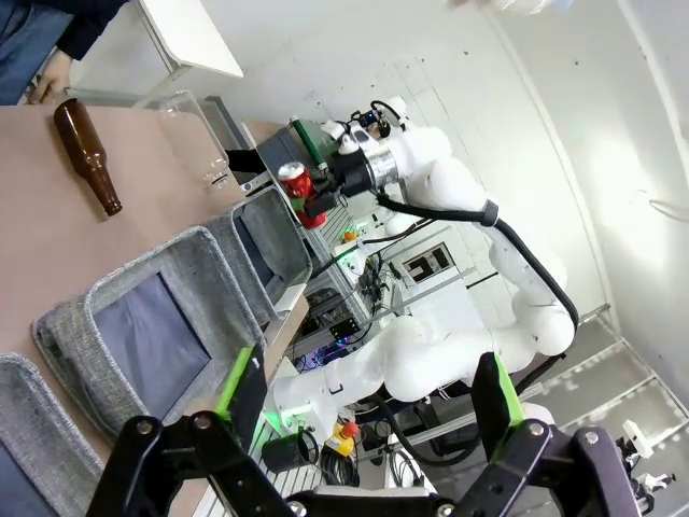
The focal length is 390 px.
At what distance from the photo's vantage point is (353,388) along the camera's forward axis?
875mm

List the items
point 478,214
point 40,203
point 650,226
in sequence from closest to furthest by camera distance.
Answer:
point 40,203 → point 478,214 → point 650,226

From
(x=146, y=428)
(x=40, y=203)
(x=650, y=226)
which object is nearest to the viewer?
(x=146, y=428)

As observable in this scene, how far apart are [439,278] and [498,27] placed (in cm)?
195.2

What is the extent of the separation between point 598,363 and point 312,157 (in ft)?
8.918

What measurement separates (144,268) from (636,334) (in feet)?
10.994

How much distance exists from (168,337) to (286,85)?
2.642 metres

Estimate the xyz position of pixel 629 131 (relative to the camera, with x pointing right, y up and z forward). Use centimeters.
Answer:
(165.3, 76.8, 175.0)

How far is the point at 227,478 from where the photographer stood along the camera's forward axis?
0.245 ft

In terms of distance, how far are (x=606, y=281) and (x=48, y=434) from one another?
3584 mm

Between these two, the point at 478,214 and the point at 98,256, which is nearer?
the point at 98,256

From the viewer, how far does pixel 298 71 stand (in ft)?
8.778

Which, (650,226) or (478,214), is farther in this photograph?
(650,226)

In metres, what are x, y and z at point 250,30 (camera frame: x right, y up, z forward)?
(-0.715, 1.773, 2.545)

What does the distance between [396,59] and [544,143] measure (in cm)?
127.8

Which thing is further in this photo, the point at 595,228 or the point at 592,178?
the point at 595,228

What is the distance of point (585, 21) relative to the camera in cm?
160.3

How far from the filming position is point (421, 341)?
2.712 feet

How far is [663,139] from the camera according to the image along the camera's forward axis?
1.474 metres

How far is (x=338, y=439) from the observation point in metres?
1.002

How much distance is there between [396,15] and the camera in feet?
7.989

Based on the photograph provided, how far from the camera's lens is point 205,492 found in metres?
0.504

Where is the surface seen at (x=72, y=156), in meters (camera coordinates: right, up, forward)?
(-0.393, 0.155, 0.454)
